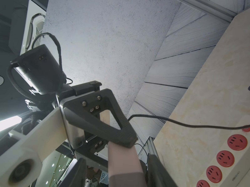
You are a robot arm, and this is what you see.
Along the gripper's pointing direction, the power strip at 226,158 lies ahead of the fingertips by 0.103 metres.
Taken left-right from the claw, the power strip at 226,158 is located 0.264 metres to the right.
